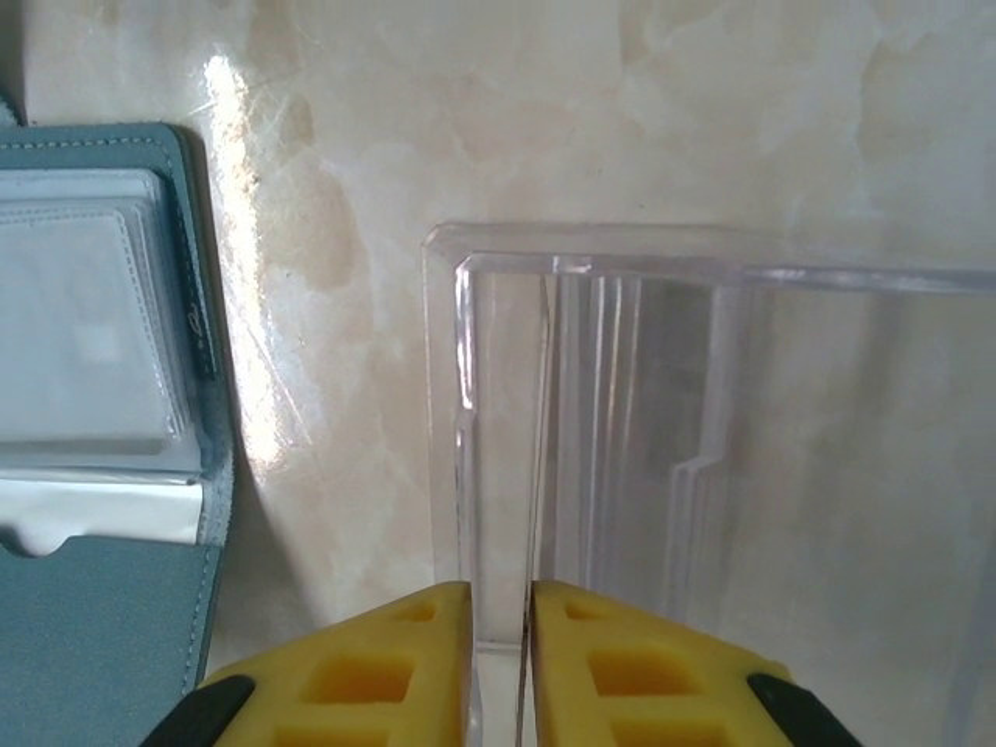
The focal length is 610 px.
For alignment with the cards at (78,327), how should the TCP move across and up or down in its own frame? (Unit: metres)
In the gripper's frame, pointing the fingers straight at the cards at (78,327) calls for a shift of 0.095 metres left and 0.024 metres up.
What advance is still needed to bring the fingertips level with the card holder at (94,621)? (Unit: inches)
About 1.5 inches.
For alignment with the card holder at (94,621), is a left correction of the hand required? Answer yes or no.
Yes
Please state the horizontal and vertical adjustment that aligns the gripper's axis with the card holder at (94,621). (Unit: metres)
Move the gripper 0.099 metres left and 0.045 metres down.
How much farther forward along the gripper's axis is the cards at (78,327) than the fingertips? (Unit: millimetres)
Estimated 60 millimetres.
